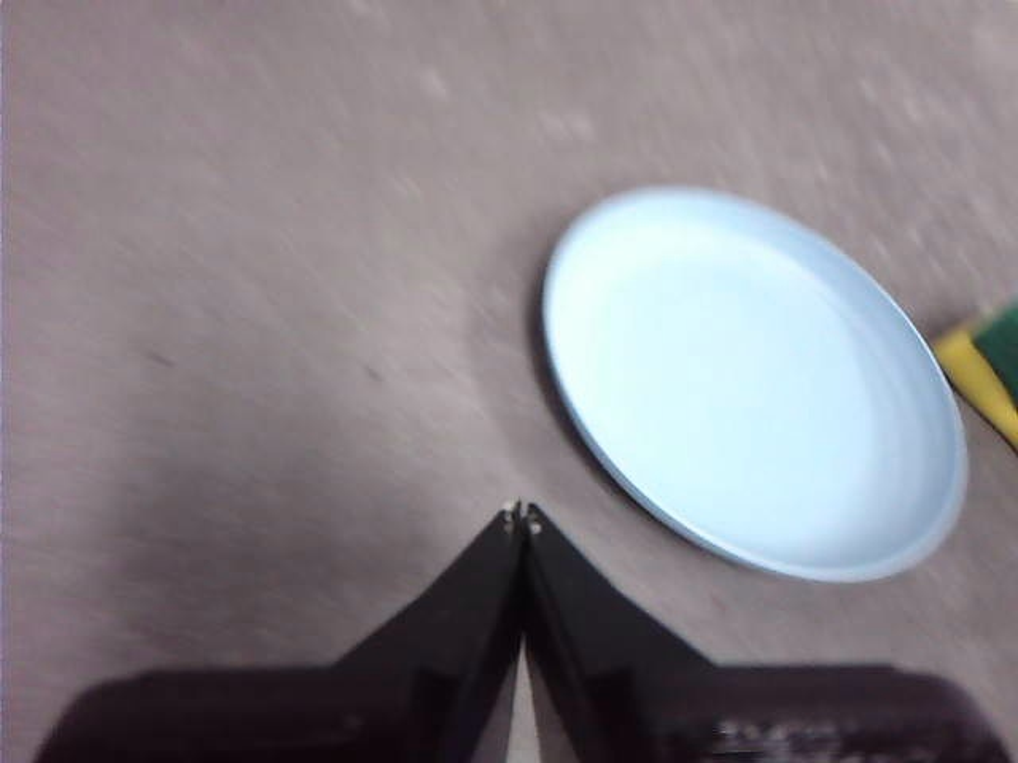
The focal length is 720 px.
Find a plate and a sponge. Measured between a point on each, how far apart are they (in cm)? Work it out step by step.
Plate: pixel (743, 377), depth ≈ 33.3 cm
Sponge: pixel (977, 356), depth ≈ 38.1 cm
Offset across the image ≈ 13.7 cm
Depth offset = 38.1 - 33.3 = 4.8 cm
Total distance = √(offset across the image² + depth offset²) = √(13.7² + 4.8²) = 14.5 cm
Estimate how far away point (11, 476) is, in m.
0.220
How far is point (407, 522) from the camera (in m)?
0.251
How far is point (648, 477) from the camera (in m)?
0.286
